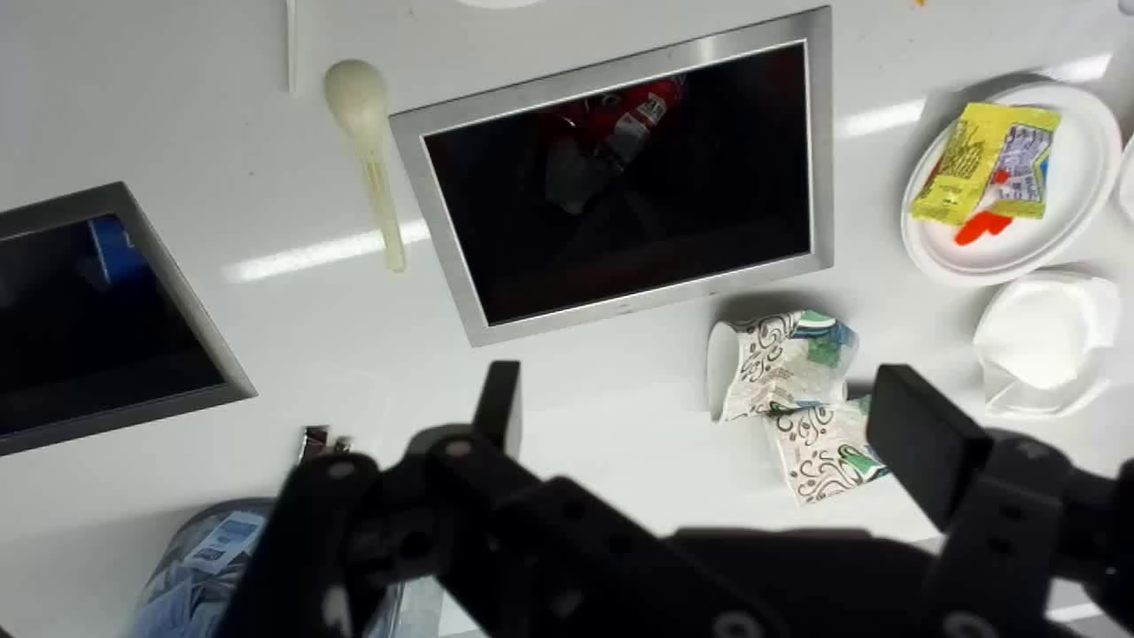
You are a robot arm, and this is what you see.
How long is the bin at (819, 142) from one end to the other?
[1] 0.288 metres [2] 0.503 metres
1
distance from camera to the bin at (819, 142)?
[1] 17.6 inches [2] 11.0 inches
1
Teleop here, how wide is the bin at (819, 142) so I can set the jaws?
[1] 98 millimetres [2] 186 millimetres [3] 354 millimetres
2
